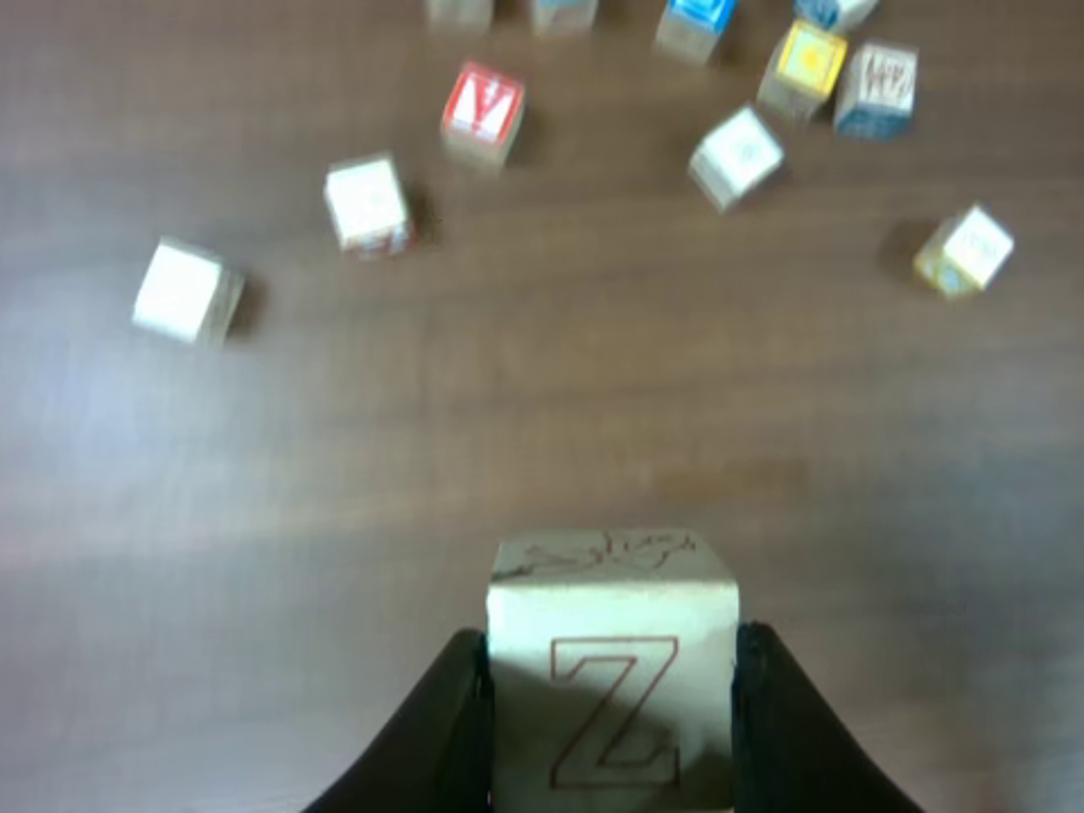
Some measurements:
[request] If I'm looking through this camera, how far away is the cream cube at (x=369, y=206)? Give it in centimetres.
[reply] 32.9 centimetres
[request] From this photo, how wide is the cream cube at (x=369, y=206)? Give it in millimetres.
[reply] 34 millimetres
